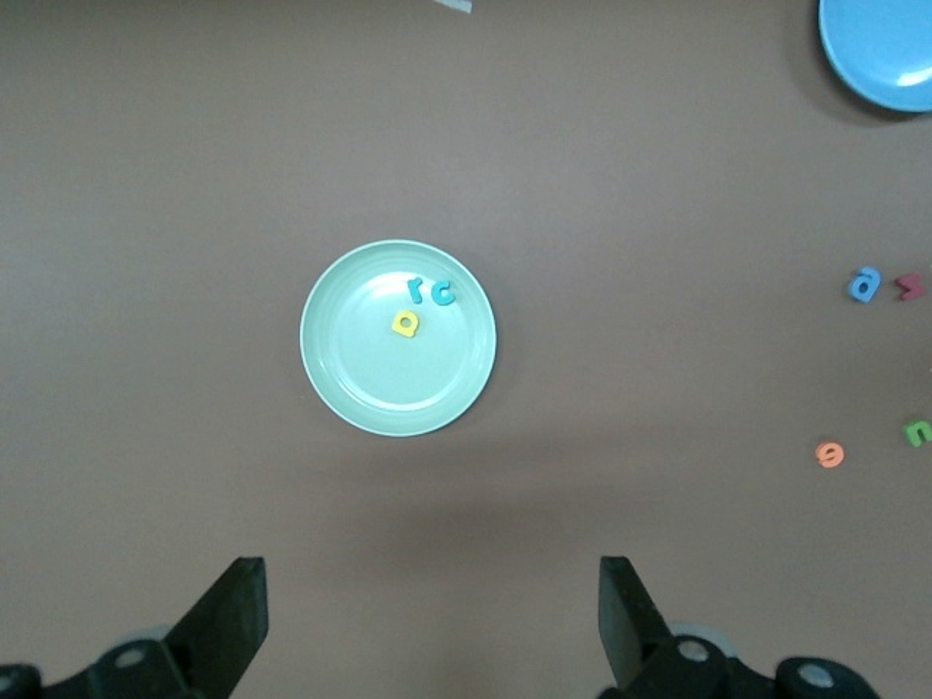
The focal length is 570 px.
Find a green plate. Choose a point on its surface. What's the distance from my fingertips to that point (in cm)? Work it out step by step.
Where the fingertips would meet: at (435, 569), depth ≈ 16.4 cm
Green plate: at (396, 385), depth ≈ 59.1 cm
Forward = object depth − fingertip depth = 59.1 − 16.4 = 42.7 cm
Right of the fingertips ≈ -6.7 cm
Down from the fingertips ≈ -3.2 cm
Straight-line distance = √(forward² + right² + down²) = √(42.7² + (-6.7)² + (-3.2)²) = 43.3 cm
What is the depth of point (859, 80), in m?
0.55
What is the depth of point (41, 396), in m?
0.60
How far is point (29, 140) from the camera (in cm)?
58.2
